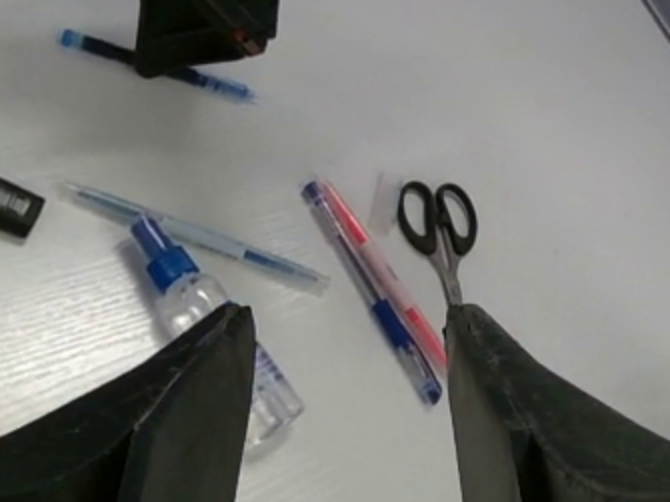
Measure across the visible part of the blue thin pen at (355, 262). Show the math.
Actual span ≈ 15.1 cm
Endpoints: (309, 182), (437, 401)
Span in pixels = sqrt((437 - 309)^2 + (401 - 182)^2) = 254 px
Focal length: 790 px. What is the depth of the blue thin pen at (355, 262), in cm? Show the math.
Depth = focal length * actual span / span in pixels = 790 * 15.1 / 254 = 47.0 cm
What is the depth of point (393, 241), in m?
0.494
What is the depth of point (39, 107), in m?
0.423
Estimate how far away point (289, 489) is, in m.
0.392
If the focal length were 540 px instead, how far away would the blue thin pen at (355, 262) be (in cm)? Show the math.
Depth = focal length * actual span / span in pixels = 540 * 15.1 / 254 = 32.1 cm
